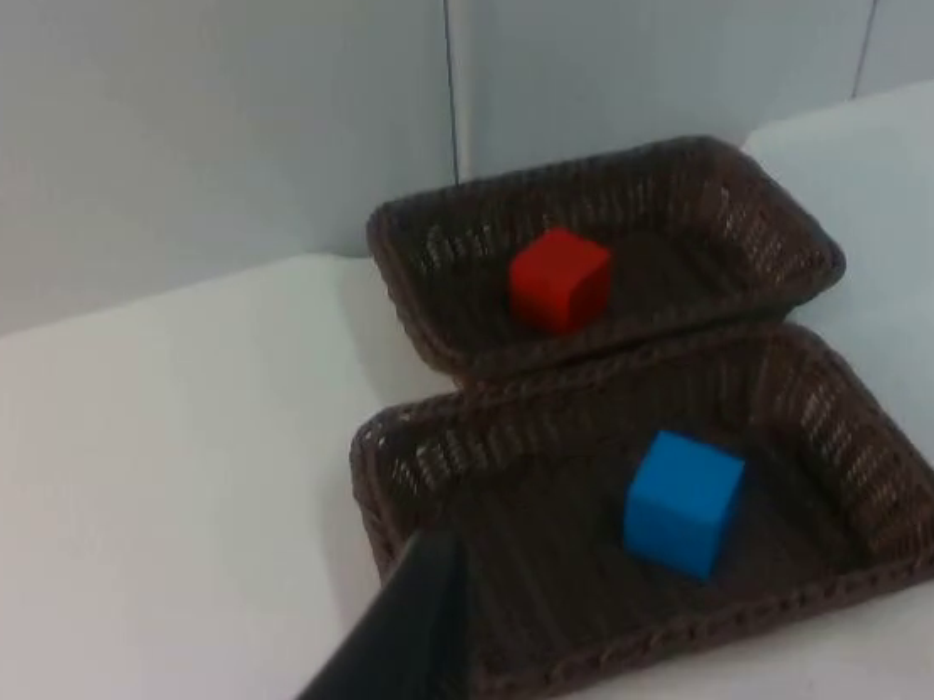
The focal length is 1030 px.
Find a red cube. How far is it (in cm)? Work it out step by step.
Pixel: (558, 279)
Opposite edges: (509, 280), (609, 280)
Size in the image = 609 - 509 = 100 px
Physical size ~ 6.7 cm
Depth = focal length * physical size / size in the image = 1030 * 6.7 / 100 = 69.0 cm
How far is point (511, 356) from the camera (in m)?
0.61
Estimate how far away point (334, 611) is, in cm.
56.9
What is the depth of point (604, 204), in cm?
78.4
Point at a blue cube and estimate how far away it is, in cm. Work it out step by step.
Pixel: (681, 496)
Opposite edges: (659, 560), (700, 444)
Size in the image = sqrt((700 - 659)**2 + (560 - 444)**2) = 123 px
Physical size ~ 6.7 cm
Depth = focal length * physical size / size in the image = 1030 * 6.7 / 123 = 56.1 cm
